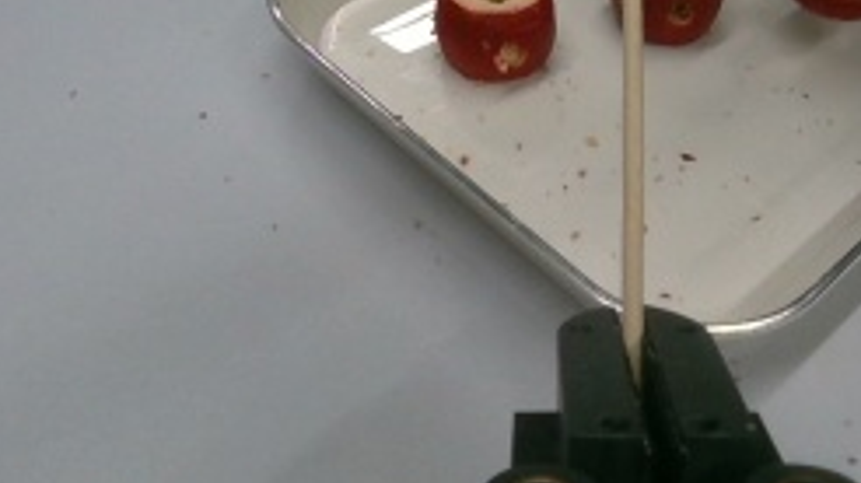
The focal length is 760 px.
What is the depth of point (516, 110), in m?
0.181
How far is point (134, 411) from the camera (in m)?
0.139
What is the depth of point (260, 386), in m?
0.143
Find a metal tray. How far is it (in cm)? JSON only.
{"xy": [827, 127], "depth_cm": 18.6}
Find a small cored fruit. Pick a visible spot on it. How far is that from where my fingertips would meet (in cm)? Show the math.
Where the fingertips would meet: pixel (611, 379), depth ≈ 11.4 cm
Small cored fruit: pixel (498, 8), depth ≈ 17.2 cm
Ahead = object depth - fingertip depth = 17.2 - 11.4 = 5.8 cm
Right of the fingertips ≈ -2.1 cm
Down from the fingertips ≈ -8.0 cm
Total distance = √(ahead² + right² + down²) = √(5.8² + (-2.1)² + (-8.0)²) = 10.1 cm
